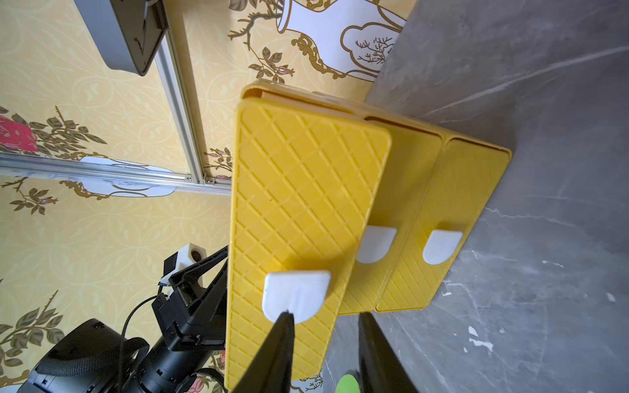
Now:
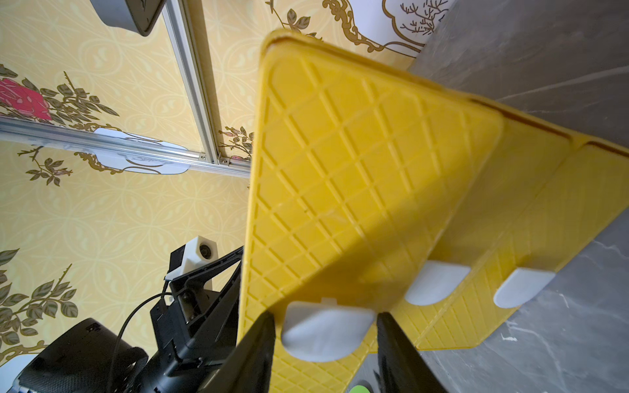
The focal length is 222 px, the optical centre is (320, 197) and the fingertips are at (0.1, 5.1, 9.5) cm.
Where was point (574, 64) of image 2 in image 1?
[467, 87]
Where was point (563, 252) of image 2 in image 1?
[466, 217]
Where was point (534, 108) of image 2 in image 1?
[448, 118]
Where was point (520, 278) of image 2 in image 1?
[437, 237]
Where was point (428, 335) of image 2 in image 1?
[384, 297]
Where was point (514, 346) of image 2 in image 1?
[450, 298]
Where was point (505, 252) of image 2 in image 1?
[424, 221]
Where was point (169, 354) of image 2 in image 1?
[171, 333]
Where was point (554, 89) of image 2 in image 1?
[458, 104]
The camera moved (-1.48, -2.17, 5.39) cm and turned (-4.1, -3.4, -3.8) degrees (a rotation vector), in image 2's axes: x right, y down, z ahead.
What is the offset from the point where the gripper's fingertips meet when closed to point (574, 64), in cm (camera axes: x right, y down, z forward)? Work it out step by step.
Match in image 1: (467, 87)
Lens distortion: small
With the camera's turn undone = (467, 87) rotated by (4.1, 3.4, 3.8) degrees = (501, 72)
Shift in x = 501 - 574 = -73 px
Pixels from centre = 501 - 320 = 181 px
Depth = (focal length * move right - pixels from centre * move ahead) / shift = (222 * (-1.48) - 181 * 5.39) / (-73) = (-328.56 - 975.59) / (-73) = -1304.15 / (-73) = 17.9 cm
Right of the camera ≈ 20.6 cm
Down from the camera ≈ -10.2 cm
From the fingertips = (right, down, depth) - fingertips = (20.6, -10.2, 17.9) - (0.1, 5.1, 9.5) = (20.5, -15.3, 8.4) cm
Would the fingertips close on that exact spot? no
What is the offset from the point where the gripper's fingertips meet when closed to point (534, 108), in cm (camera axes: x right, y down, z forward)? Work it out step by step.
Match in image 1: (448, 118)
Lens distortion: small
With the camera's turn undone = (448, 118) rotated by (4.1, 3.4, 3.8) degrees = (476, 106)
Shift in x = 476 - 534 = -58 px
Pixels from centre = 476 - 320 = 156 px
Depth = (focal length * move right - pixels from centre * move ahead) / shift = (222 * (-1.48) - 156 * 5.39) / (-58) = (-328.56 - 840.84) / (-58) = -1169.4 / (-58) = 20.2 cm
Right of the camera ≈ 19.5 cm
Down from the camera ≈ -7.6 cm
From the fingertips = (right, down, depth) - fingertips = (19.5, -7.6, 20.2) - (0.1, 5.1, 9.5) = (19.4, -12.7, 10.7) cm
Would the fingertips close on that exact spot? no
